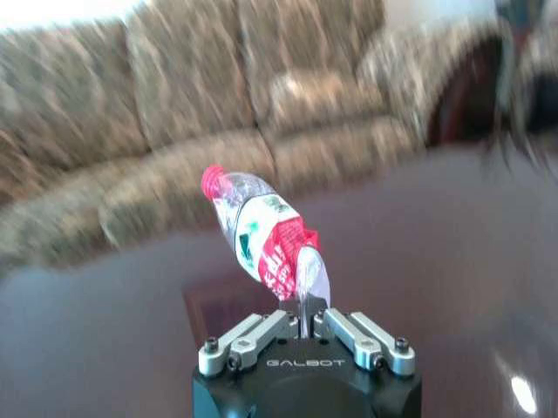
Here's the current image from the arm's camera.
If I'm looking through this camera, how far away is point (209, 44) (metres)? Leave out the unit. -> 1.35
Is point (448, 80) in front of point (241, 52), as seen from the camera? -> yes
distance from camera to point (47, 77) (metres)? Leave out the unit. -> 1.27
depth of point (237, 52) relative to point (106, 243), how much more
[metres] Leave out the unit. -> 0.49
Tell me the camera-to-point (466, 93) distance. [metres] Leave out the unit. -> 0.98
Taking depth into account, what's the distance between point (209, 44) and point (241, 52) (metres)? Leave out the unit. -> 0.15
